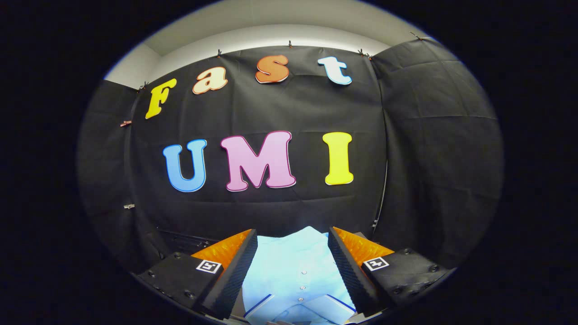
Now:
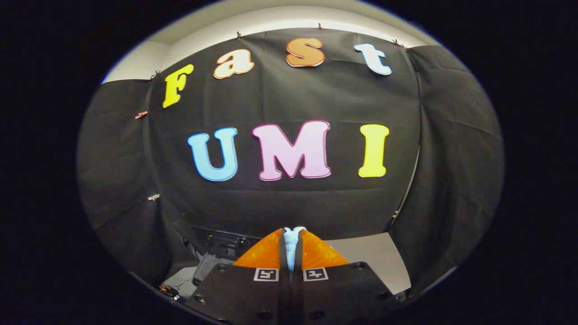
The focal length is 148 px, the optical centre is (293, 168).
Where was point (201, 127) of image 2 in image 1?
[176, 139]
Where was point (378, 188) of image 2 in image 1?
[349, 196]
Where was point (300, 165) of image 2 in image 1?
[265, 175]
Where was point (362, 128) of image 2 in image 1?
[324, 136]
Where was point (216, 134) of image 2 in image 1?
[188, 146]
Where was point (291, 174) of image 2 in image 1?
[256, 184]
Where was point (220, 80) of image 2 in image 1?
[197, 95]
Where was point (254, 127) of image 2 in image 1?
[222, 138]
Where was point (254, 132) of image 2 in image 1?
[222, 143]
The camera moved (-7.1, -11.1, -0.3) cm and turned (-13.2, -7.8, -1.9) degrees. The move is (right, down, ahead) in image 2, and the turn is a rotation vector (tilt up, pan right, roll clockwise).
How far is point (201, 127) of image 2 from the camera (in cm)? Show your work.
Same point in image 1: (176, 139)
Lens distortion: too large to triangulate
Depth by eye: about 65.8 cm
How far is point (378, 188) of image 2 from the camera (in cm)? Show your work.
Same point in image 1: (349, 196)
Lens distortion: too large to triangulate
Depth by eye: about 69.7 cm
